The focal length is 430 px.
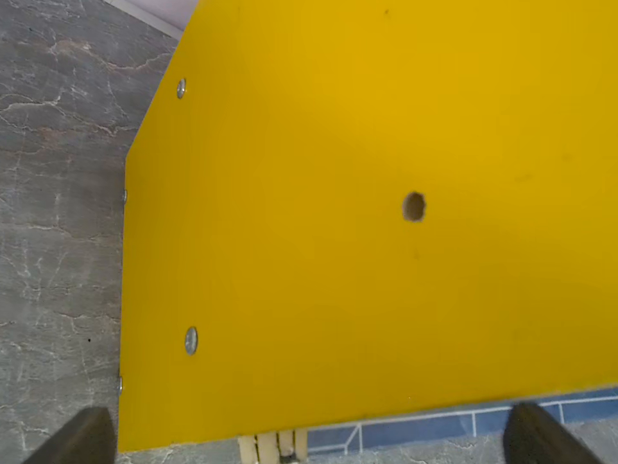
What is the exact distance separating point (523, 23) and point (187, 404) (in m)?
0.180

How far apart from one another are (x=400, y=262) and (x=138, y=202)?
0.808ft

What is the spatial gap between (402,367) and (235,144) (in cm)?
10.8

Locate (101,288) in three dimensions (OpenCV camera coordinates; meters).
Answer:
(-0.147, 0.036, 0.309)

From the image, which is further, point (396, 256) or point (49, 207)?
point (49, 207)

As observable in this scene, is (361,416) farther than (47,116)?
No

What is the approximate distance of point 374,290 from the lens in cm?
10.0

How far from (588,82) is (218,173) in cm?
14.3

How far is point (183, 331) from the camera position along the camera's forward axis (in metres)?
0.202

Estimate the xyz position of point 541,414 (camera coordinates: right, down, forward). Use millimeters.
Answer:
(44, 32, 87)

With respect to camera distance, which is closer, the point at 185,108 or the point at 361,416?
the point at 361,416

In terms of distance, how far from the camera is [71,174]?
323mm

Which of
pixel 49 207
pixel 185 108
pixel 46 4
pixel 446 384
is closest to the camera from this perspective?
pixel 446 384

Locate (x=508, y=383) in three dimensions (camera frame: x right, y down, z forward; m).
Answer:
(0.032, 0.023, 0.074)

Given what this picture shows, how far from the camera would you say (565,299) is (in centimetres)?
6.7

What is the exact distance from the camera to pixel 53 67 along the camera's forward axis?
343mm

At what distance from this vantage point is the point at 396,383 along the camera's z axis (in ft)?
0.307

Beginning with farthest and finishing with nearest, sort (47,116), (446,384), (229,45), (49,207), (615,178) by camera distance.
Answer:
(47,116), (49,207), (229,45), (446,384), (615,178)

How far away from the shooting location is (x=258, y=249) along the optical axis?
147 mm

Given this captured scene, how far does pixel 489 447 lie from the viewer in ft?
1.533

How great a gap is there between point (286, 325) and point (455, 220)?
0.064 m

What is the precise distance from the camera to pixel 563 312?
0.219ft

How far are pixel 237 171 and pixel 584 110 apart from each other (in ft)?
0.405
